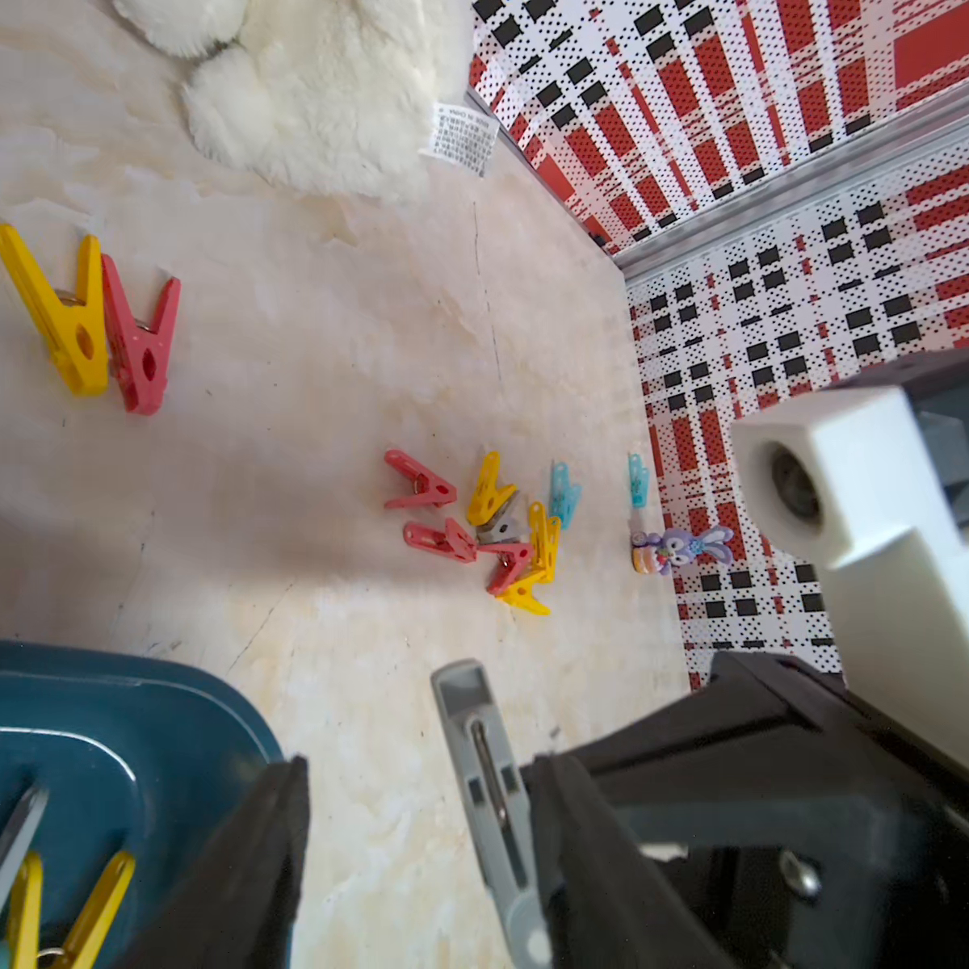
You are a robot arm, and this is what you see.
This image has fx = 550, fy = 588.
<question>From the camera's view, does the light blue clothespin seen at (563, 492) add to the count of things on the gripper's right side? Return JSON.</question>
<answer>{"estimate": "yes"}</answer>
<question>With one ping from a sonar on the camera, would it pick up the echo off the red clothespin seen at (143, 345) before the one off the light blue clothespin seen at (563, 492)? Return JSON.</question>
<answer>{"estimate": "yes"}</answer>
<question>Would the centre of the photo get closer to the red clothespin seen at (143, 345) if the red clothespin seen at (143, 345) were nudged slightly rightward? Return JSON.</question>
<answer>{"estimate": "yes"}</answer>
<question>If you guide a person facing the camera toward the red clothespin seen at (143, 345) by clock directions, with 12 straight ahead, is it closer to 9 o'clock or 3 o'clock? Return JSON.</question>
<answer>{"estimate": "3 o'clock"}</answer>
